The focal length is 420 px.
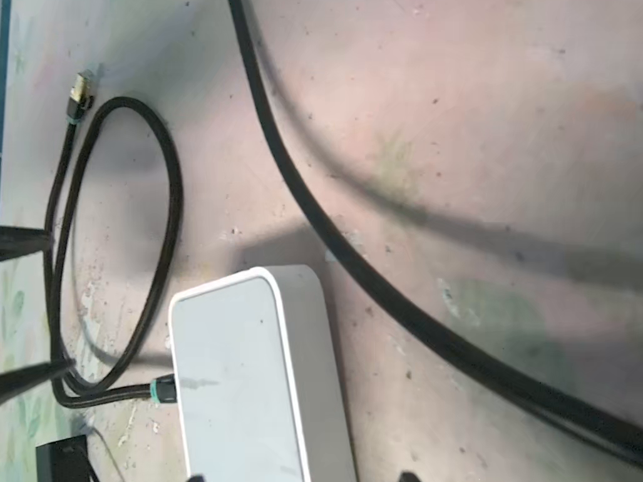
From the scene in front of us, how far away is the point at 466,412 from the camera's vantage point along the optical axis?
123 mm

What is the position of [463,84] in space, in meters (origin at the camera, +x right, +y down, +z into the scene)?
(0.042, -0.043, 0.130)

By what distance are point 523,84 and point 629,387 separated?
2.93 inches

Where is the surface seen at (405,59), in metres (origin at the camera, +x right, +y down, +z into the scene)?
(0.027, -0.056, 0.143)

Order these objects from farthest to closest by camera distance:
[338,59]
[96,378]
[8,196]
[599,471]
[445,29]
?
[8,196] → [96,378] → [338,59] → [445,29] → [599,471]

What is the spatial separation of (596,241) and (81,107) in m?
0.35

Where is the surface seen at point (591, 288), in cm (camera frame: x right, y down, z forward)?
(6.5, 1.1, 10.6)

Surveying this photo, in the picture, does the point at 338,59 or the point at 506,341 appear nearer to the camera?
the point at 506,341

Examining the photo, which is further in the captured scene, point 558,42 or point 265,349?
point 265,349

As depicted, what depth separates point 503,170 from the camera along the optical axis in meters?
0.12

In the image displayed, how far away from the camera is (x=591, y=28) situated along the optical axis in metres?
0.11

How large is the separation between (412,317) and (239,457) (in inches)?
3.00

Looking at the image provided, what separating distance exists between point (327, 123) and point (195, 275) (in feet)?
0.34

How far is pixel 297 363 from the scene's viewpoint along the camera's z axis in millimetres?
135

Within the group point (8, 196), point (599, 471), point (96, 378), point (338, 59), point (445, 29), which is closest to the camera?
point (599, 471)

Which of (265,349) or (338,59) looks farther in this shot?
(338,59)

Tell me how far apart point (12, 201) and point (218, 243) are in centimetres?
42.9

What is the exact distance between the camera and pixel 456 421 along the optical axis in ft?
0.41

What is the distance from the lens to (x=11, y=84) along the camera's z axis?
512 mm

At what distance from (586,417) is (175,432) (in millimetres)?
193

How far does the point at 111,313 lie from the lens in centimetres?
28.2

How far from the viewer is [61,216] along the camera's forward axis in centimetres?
36.0

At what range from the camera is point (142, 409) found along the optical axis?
246 mm
